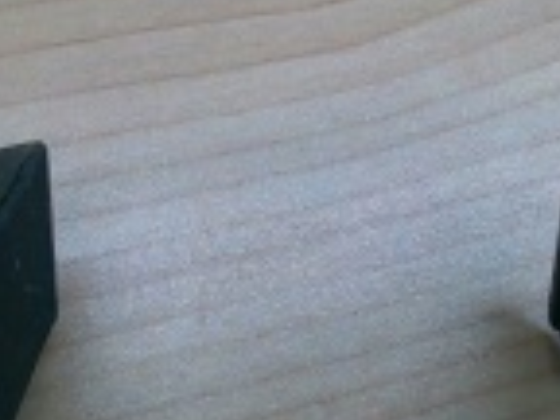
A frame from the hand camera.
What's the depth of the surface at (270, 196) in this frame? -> The camera depth at the surface at (270, 196) is 4.7 inches.
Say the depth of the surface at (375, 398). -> The estimated depth of the surface at (375, 398) from the camera is 4.2 inches.
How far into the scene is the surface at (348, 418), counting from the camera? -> The camera is separated from the surface at (348, 418) by 4.2 inches.
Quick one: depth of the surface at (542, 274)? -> In this image, the depth of the surface at (542, 274) is roughly 4.6 inches.
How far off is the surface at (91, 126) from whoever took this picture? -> The camera sees the surface at (91, 126) at a depth of 4.7 inches.
